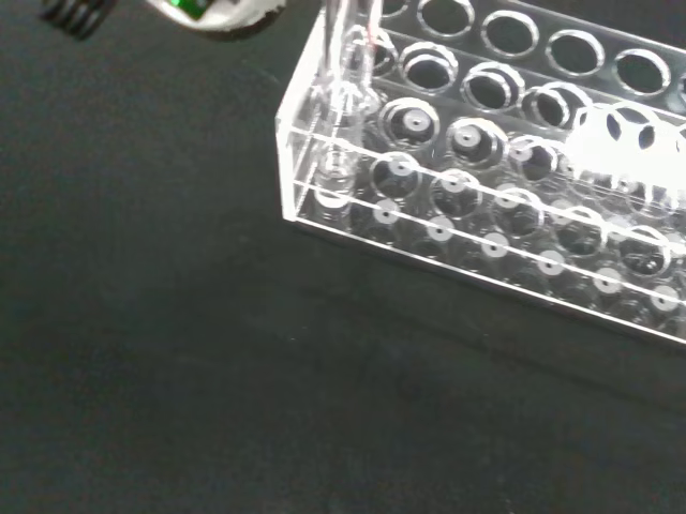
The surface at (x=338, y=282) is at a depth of 0.27 meters.
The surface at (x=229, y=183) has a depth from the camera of 0.29 meters.
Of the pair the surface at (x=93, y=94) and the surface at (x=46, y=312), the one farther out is the surface at (x=93, y=94).
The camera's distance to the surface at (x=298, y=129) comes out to 0.22 meters.
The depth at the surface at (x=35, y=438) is 0.24 meters.
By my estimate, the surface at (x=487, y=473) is 0.25 meters from the camera.
